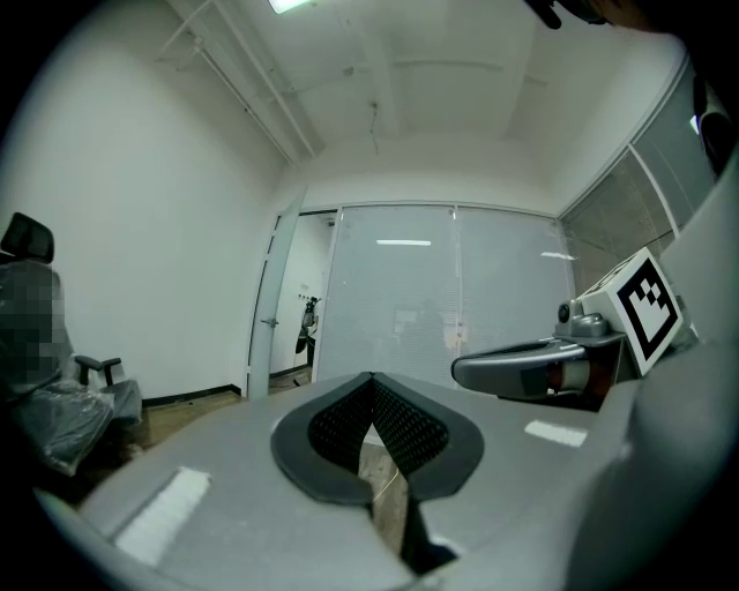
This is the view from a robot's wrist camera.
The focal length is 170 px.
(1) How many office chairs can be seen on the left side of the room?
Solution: Just one.
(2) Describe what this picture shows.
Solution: A fisheye view of an office room with white walls, frosted glass panels, an open door and a plastic-covered chair, with a grey gripper with black textured jaws in the foreground and another grey device carrying a black-and-white marker on the right.
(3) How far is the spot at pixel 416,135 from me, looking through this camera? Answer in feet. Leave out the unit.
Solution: 6.0
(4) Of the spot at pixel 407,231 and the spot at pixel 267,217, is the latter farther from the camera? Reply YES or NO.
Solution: YES
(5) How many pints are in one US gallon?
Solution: Eight pints.
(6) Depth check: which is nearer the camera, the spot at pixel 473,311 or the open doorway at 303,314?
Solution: spot at pixel 473,311
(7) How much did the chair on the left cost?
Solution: The photo doesn't show the chair's price, so I can't tell.
